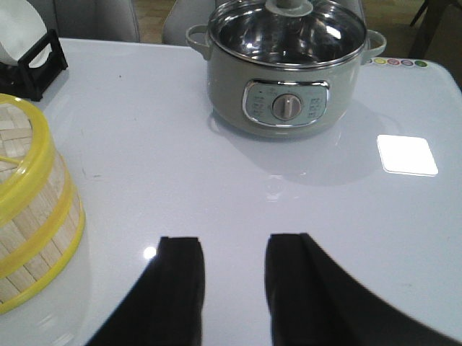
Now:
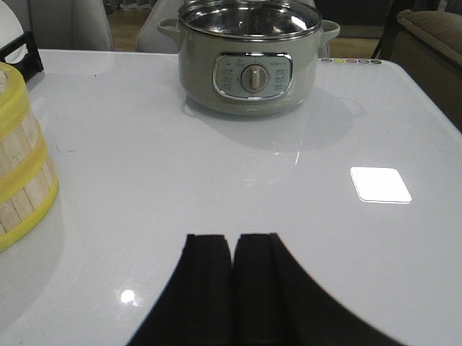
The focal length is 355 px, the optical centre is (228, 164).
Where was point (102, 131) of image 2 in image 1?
[127, 150]
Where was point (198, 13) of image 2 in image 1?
[228, 17]
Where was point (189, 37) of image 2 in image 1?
[219, 55]
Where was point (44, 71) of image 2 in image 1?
[68, 68]
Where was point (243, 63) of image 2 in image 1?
[276, 91]
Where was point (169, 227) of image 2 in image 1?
hidden
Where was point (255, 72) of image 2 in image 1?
[288, 101]
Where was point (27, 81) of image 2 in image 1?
[52, 82]
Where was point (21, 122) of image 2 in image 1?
[47, 178]
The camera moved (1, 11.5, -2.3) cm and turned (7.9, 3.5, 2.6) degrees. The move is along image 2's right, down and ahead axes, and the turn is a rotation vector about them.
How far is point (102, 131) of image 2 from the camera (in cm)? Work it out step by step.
Match in image 1: (127, 150)
Lens distortion: small
Without the rotation = (127, 150) rotated by (-7.9, -3.5, -2.6) degrees = (103, 205)
Disparity in y = 205 - 131 = 74 px
Pixels from centre = 205 - 164 = 41 px
Depth = (focal length * move down - pixels from centre * move ahead) / disparity = (355 * 11.5 - 41 * (-2.3)) / 74 = (4082.5 - (-94.3)) / 74 = 4176.8 / 74 = 56.4 cm
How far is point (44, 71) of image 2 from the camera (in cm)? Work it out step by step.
Match in image 1: (68, 68)
Lens distortion: small
Without the rotation = (68, 68) rotated by (-7.9, -3.5, -2.6) degrees = (43, 125)
Disparity in y = 125 - 71 = 54 px
Pixels from centre = 125 - 164 = -39 px
Depth = (focal length * move down - pixels from centre * move ahead) / disparity = (355 * 11.5 - (-39) * (-2.3)) / 54 = (4082.5 - 89.7) / 54 = 3992.8 / 54 = 73.9 cm
